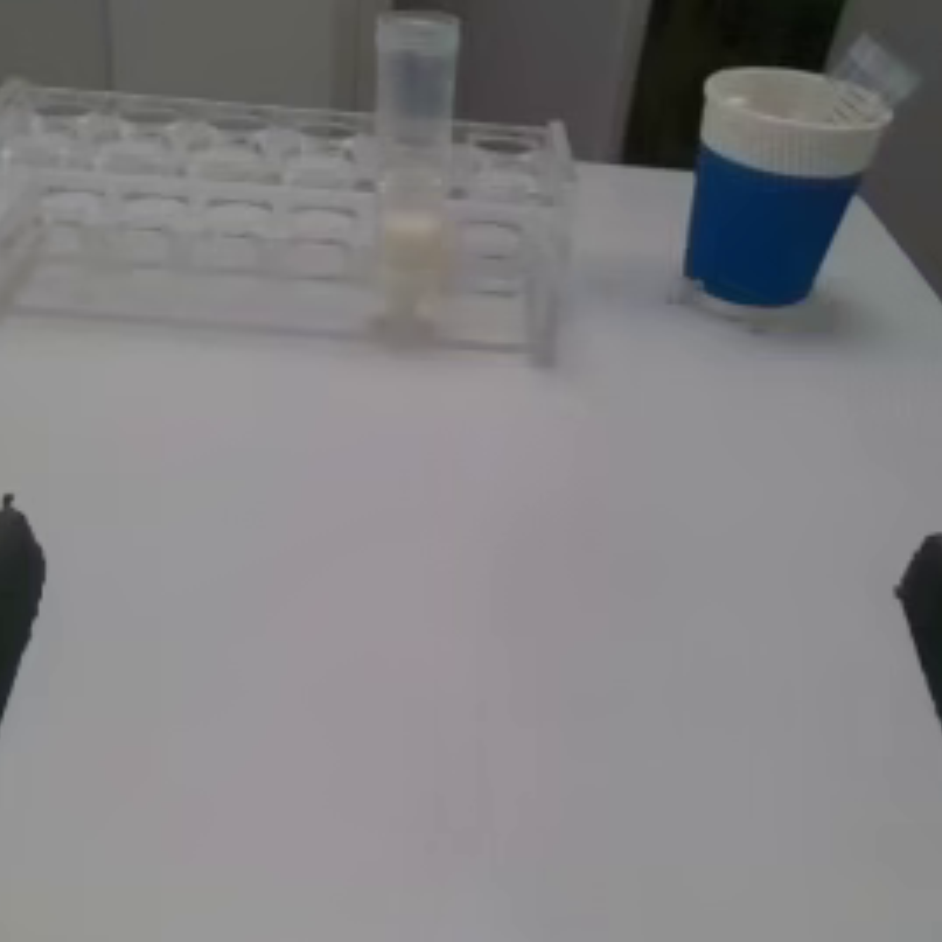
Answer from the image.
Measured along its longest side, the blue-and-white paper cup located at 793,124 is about 10.1 centimetres.
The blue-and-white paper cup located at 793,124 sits 45.0 centimetres from the camera.
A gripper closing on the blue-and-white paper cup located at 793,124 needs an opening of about 6.3 centimetres.
